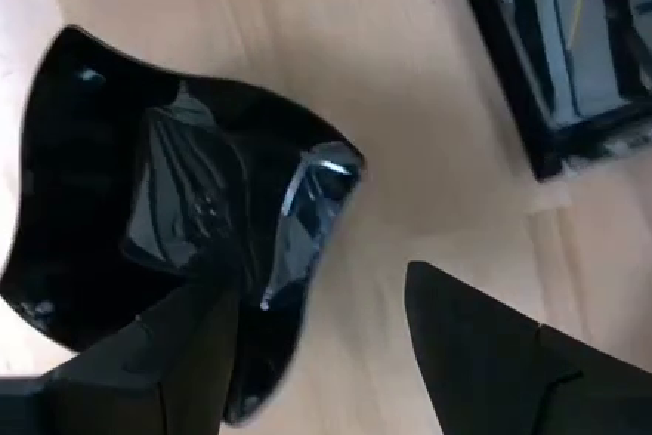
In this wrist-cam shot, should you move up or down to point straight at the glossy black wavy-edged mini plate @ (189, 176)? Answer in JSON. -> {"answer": "up"}
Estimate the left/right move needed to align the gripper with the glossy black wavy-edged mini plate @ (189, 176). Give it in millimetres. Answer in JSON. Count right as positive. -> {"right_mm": -37}
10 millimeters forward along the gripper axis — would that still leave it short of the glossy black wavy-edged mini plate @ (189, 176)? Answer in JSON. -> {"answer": true}
